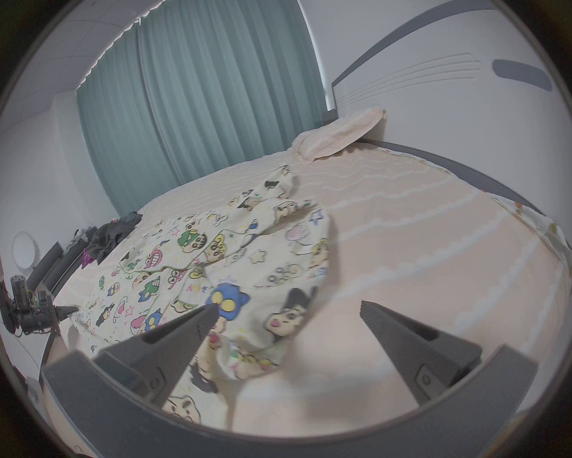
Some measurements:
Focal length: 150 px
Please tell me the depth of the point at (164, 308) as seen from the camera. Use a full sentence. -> The point at (164, 308) is at a depth of 6.2 inches.
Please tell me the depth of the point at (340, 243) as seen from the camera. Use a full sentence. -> The point at (340, 243) is at a depth of 7.5 inches.
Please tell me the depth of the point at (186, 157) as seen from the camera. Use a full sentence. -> The point at (186, 157) is at a depth of 55.2 inches.
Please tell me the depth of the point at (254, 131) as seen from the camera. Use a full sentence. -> The point at (254, 131) is at a depth of 52.7 inches.
